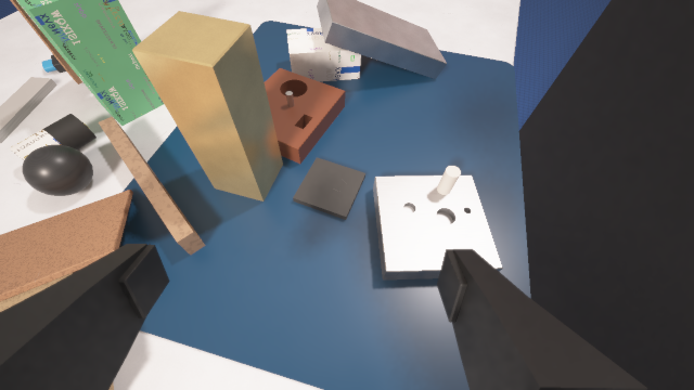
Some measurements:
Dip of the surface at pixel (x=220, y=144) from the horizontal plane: 90°
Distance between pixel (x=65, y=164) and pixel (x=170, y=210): 0.09 m
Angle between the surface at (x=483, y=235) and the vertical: 90°
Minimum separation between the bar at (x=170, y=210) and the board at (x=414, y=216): 0.13 m
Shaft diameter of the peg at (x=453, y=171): 0.01 m
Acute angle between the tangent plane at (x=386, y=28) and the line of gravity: 68°
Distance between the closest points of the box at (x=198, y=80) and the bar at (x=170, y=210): 0.03 m
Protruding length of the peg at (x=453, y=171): 0.02 m
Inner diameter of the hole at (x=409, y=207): 0.01 m
